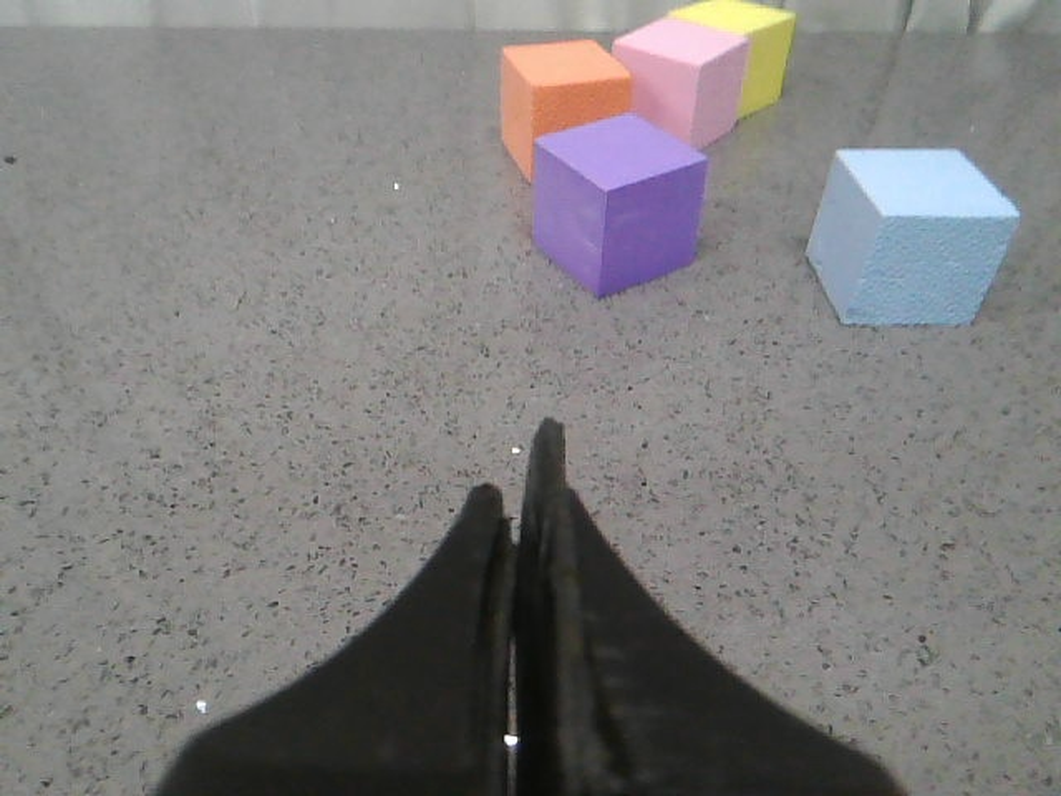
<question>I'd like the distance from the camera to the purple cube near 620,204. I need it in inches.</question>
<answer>Close to 14 in.</answer>
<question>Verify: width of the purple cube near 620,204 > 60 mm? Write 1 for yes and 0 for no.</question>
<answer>1</answer>
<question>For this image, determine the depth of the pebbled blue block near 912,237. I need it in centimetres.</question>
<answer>Close to 34 cm.</answer>
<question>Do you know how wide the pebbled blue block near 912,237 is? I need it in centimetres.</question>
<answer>The pebbled blue block near 912,237: about 9 cm.</answer>
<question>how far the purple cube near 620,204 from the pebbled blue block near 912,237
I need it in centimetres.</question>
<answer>Roughly 12 cm in a straight line.</answer>
